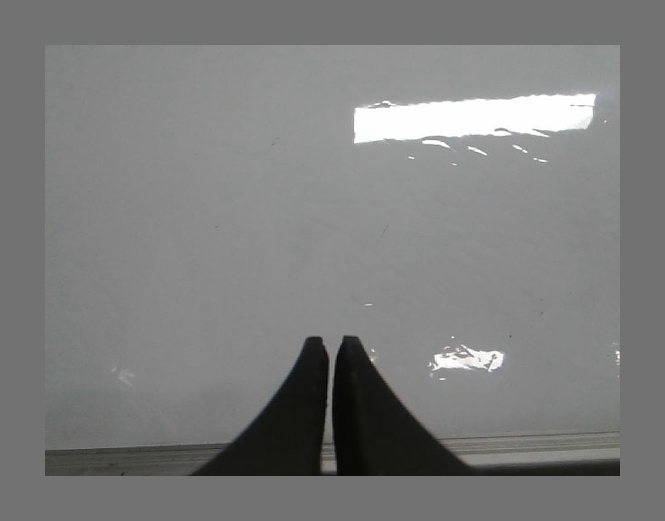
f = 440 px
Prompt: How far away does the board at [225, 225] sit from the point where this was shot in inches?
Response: 11.2

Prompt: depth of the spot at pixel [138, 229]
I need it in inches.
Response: 11.2

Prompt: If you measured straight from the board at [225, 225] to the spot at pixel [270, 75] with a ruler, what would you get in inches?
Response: 4.4

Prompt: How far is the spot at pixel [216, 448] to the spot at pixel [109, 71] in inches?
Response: 10.2

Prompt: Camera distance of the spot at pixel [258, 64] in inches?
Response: 12.4

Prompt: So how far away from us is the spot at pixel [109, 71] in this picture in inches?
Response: 12.2

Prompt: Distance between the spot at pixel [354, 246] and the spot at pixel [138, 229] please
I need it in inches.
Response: 5.4

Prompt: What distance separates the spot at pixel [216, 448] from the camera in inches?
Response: 9.9

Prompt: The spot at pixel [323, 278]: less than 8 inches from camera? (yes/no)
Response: No.

